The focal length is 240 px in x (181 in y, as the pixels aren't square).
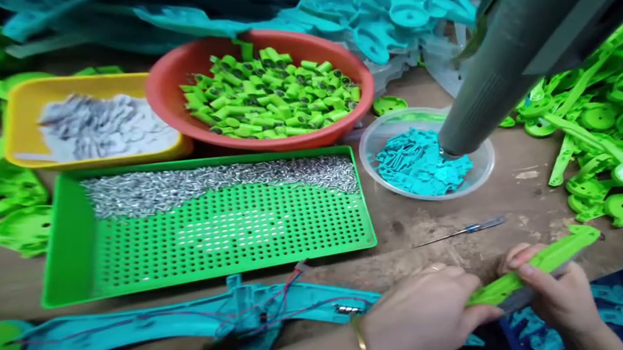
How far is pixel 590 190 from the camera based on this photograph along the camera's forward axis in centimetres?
20.1

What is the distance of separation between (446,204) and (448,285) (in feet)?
0.451

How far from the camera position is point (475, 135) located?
13.6 centimetres

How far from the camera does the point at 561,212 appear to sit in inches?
8.42

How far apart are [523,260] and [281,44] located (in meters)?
0.396

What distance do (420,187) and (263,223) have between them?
170 millimetres

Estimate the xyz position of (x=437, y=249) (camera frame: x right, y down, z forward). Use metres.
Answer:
(0.128, 0.107, 0.235)

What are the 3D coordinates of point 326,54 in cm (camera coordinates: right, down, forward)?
(2.1, -18.2, 32.7)

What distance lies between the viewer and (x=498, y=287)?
157mm

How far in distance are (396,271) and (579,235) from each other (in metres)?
0.187

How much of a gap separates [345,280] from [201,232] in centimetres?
15.3

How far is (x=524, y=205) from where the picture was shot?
0.232m

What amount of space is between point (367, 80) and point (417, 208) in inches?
7.54

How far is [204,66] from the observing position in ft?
1.139

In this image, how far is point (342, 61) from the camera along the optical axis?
312 millimetres

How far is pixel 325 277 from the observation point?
0.258 meters

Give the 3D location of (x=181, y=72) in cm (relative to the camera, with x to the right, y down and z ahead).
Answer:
(-10.8, -12.6, 33.4)

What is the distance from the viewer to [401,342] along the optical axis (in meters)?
0.125
